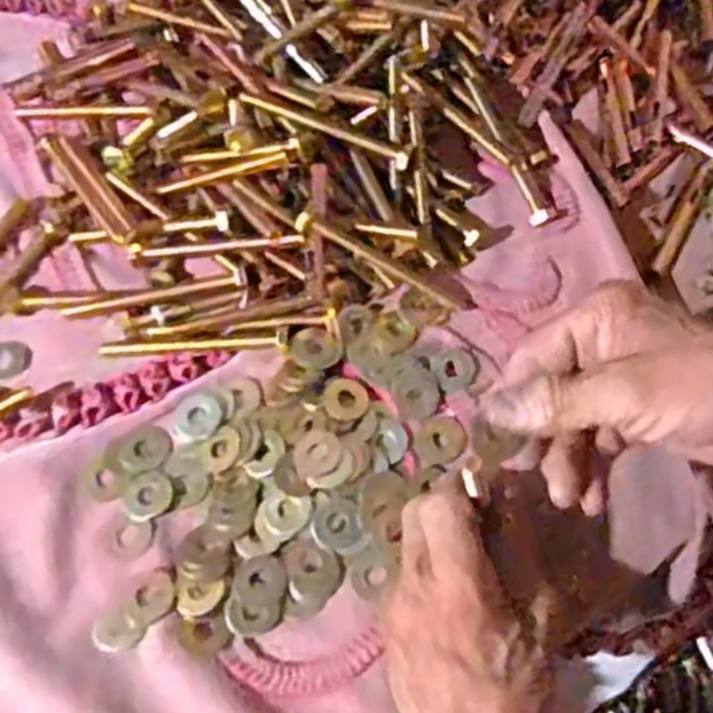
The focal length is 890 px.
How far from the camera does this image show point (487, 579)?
408mm

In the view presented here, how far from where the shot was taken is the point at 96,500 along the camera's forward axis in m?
0.508

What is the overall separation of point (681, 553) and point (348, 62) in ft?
1.201

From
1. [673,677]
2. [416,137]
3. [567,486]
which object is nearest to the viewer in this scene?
[567,486]

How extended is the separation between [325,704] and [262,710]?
2.9 centimetres

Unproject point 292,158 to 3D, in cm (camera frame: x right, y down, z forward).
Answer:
(-3.5, -11.5, 51.8)

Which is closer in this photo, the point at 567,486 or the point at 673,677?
the point at 567,486

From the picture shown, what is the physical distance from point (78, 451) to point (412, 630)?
21.0 cm

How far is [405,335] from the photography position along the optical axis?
52.3 cm

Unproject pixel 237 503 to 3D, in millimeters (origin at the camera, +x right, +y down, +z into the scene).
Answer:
(-57, 74, 495)

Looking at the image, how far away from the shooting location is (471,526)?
0.410m

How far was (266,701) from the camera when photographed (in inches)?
18.05

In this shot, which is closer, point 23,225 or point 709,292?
point 709,292

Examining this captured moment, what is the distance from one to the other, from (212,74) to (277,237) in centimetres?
12.3

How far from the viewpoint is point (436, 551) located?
16.07 inches

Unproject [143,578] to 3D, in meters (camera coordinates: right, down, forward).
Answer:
(-0.100, 0.107, 0.488)

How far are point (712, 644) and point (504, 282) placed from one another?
0.413m

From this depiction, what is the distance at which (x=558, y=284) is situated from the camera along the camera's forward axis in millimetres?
523

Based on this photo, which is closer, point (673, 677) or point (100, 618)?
point (100, 618)

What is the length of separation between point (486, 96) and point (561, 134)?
0.055m

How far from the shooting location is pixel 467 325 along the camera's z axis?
52.2 cm

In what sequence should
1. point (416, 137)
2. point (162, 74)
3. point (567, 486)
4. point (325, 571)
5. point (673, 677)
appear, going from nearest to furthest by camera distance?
point (567, 486) → point (325, 571) → point (416, 137) → point (162, 74) → point (673, 677)

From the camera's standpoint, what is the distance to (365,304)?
529 millimetres
